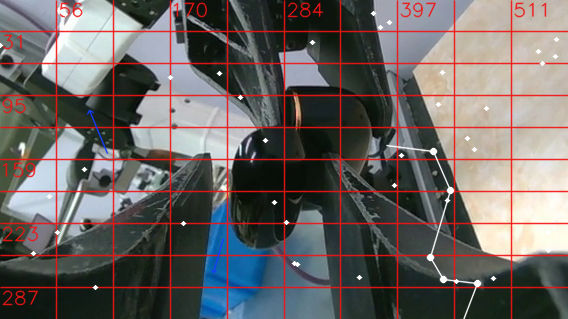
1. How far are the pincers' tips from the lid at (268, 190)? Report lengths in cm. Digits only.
1.5
